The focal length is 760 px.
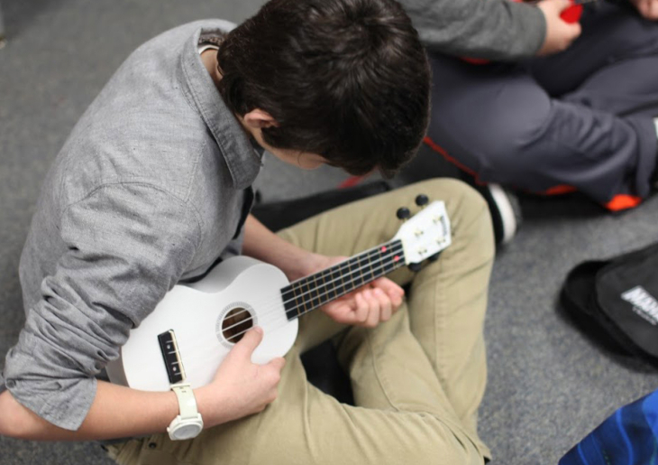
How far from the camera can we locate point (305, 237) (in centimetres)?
122

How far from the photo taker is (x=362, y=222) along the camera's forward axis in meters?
1.23

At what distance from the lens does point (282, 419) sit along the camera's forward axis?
3.24ft

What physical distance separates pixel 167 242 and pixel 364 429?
39 centimetres

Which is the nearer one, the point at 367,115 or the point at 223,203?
the point at 367,115

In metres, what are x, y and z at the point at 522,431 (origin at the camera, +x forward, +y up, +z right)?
(1.19, -0.31, 0.31)

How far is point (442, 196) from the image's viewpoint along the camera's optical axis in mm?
1250

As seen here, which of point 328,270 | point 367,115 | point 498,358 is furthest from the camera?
point 498,358

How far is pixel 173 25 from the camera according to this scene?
6.12 feet

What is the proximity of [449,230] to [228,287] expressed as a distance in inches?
14.7

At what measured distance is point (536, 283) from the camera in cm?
140

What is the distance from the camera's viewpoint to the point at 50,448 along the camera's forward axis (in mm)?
1125

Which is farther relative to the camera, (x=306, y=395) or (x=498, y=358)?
(x=498, y=358)

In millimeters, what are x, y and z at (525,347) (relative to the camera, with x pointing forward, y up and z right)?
(1309, -198, 339)

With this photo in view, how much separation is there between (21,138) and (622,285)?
1214mm

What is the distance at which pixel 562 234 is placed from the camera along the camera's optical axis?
1.49 metres

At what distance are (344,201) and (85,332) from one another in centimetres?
73

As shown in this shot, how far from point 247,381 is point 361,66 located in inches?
16.4

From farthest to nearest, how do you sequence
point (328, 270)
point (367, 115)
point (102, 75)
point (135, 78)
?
point (102, 75) > point (328, 270) > point (135, 78) > point (367, 115)

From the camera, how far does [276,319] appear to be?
1036mm

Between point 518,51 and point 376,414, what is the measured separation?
69cm

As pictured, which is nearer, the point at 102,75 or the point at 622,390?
the point at 622,390

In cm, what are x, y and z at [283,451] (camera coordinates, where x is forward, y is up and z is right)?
(97, -28, -6)
